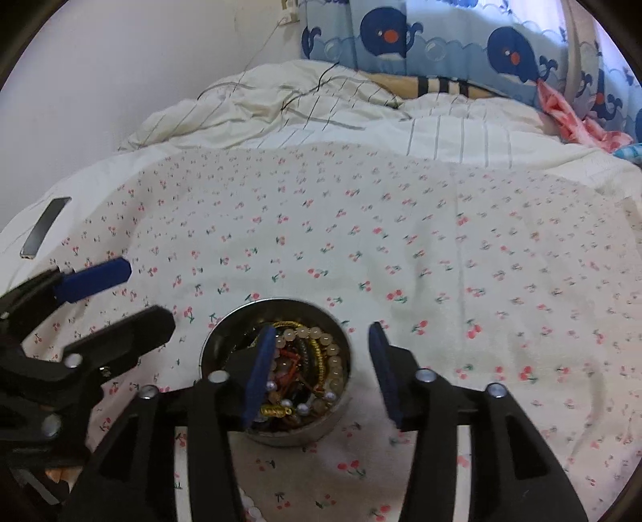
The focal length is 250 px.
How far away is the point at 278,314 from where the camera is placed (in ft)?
0.572

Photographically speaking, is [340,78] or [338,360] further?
[340,78]

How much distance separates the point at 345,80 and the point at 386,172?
572 mm

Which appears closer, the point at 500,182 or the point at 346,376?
the point at 346,376

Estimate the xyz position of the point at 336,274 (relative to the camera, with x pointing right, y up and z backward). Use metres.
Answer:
(0.014, -0.005, -0.237)

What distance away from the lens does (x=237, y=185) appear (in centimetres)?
39.6

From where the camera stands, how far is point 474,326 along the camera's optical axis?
0.167m

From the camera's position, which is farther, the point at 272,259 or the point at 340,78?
the point at 340,78

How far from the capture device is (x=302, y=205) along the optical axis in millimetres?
317

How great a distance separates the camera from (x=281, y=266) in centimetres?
25.1

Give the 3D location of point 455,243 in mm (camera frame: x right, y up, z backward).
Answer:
(142, 28, -236)

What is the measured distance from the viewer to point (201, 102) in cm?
52.2

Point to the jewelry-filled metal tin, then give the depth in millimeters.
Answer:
[281, 436], 106 millimeters

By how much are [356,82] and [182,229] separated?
2.417 feet

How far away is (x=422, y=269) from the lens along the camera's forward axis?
0.221m

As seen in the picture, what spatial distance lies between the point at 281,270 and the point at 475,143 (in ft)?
1.512

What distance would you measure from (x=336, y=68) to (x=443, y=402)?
98.5 centimetres

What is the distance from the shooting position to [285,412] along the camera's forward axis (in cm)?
12.4
